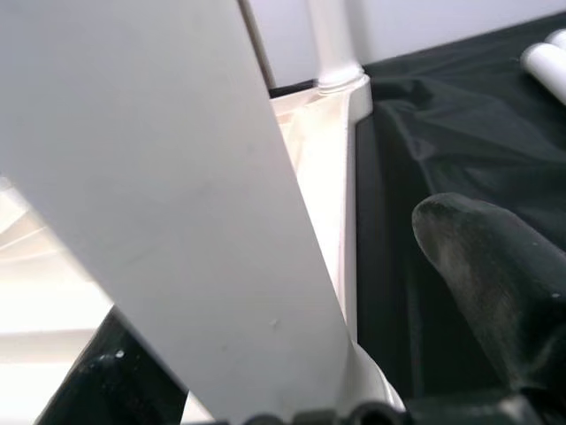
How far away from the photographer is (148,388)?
6.7 centimetres

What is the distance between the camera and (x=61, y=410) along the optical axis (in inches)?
2.37

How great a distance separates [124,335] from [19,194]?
31mm

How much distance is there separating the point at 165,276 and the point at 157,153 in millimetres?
21

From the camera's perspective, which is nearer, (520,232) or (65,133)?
(65,133)

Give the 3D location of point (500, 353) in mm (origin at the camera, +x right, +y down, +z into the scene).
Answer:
(40, 27, 66)

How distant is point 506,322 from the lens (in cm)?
6.2

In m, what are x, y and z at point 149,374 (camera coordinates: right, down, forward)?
(-0.025, 0.031, 0.067)

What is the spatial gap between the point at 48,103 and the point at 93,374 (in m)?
0.046

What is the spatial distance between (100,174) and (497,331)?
0.072 meters

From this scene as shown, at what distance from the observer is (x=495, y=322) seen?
0.064 metres

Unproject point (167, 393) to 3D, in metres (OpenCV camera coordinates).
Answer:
(-0.022, 0.035, 0.069)

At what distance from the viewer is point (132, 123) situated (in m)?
0.051

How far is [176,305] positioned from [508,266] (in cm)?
6.0

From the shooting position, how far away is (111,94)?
0.048 metres

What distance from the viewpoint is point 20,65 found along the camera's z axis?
4.5 cm

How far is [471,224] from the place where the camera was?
2.96 inches

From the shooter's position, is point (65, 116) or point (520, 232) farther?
point (520, 232)

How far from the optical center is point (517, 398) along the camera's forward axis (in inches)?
2.11

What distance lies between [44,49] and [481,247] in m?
0.078

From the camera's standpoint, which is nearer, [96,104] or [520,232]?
[96,104]
